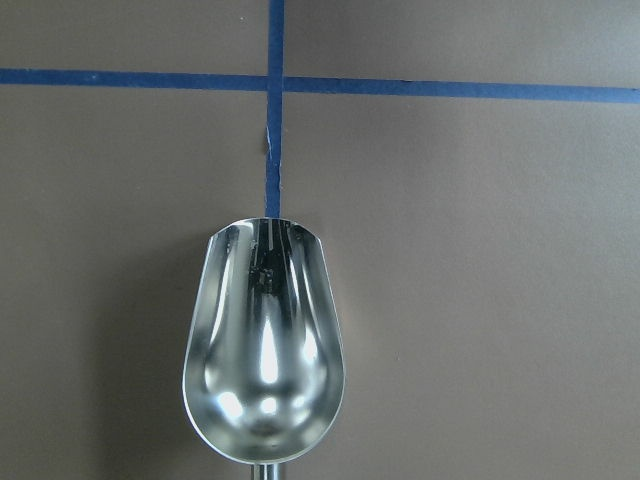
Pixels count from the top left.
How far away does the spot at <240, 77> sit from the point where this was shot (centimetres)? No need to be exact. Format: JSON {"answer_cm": 31}
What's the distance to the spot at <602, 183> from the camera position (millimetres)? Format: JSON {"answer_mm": 321}
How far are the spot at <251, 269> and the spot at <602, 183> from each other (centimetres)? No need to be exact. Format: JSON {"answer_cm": 25}
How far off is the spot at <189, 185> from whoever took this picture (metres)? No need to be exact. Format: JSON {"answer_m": 0.31}
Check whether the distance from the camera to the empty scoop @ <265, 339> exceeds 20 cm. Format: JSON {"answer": true}
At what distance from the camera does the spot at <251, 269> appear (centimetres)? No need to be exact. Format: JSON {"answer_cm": 30}
